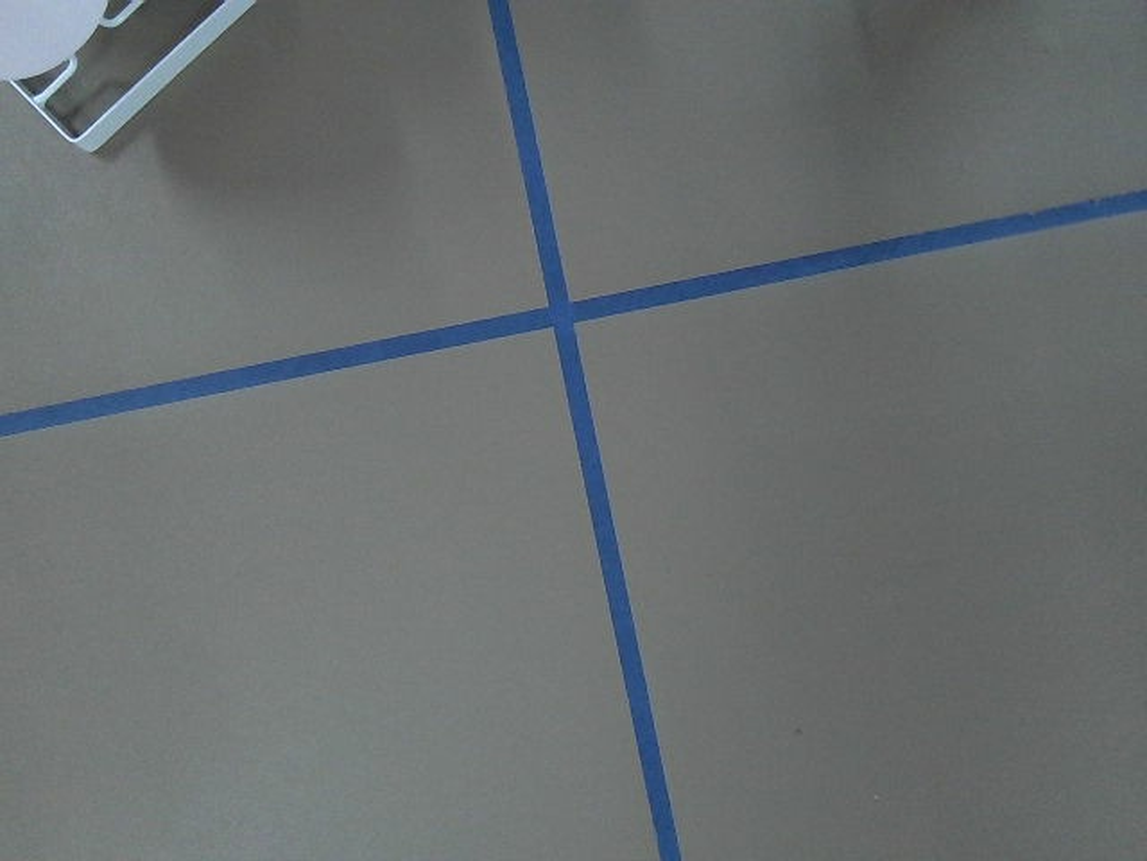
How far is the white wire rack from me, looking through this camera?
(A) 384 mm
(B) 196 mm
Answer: (A)
